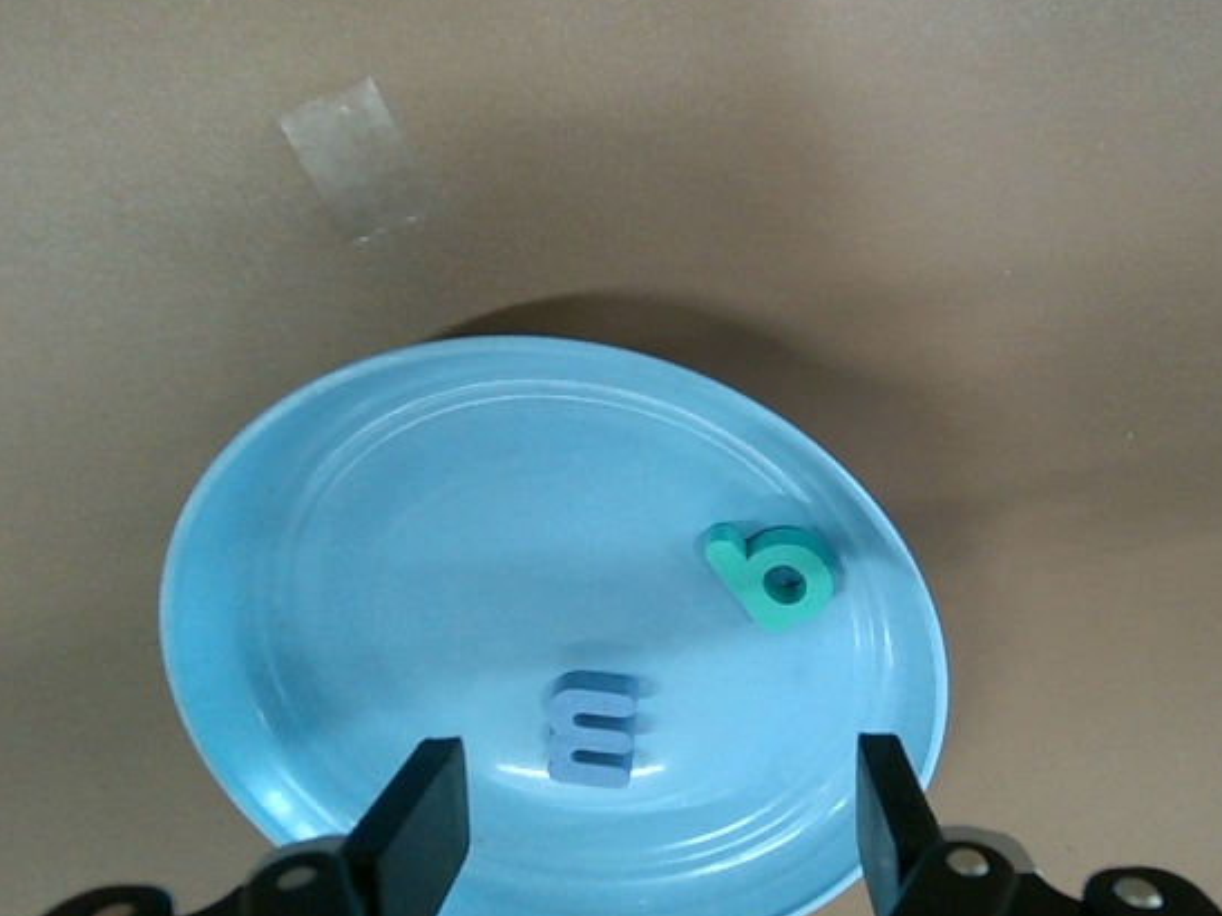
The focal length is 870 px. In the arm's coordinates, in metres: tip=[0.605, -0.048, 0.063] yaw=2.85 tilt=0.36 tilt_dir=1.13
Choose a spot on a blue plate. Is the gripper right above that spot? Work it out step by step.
Blue plate: pixel (398, 544)
Spot straight below the gripper: (690, 575)
Offset right in the picture ≈ -0.075 m
Offset up in the picture ≈ 0.009 m
Picture right, in the arm's axes = (cos(yaw), sin(yaw)) = (cos(2.85), sin(2.85)) = (-0.958, 0.287)
Picture up, in the arm's axes = (-sin(yaw), cos(yaw)) = (-0.287, -0.958)
Move = offset right × picture right + offset up × picture up = -0.075 × (-0.958, 0.287) + 0.009 × (-0.287, -0.958) = (0.069, -0.030) m
Goal = tip + move = (0.605, -0.048) + (0.069, -0.030) = (0.674, -0.078) m
Distance to move = √(0.069² + (-0.030)²) = 0.075 m
Lined up (within 0.02 m)? 0.075 ≥ 0.02, so no
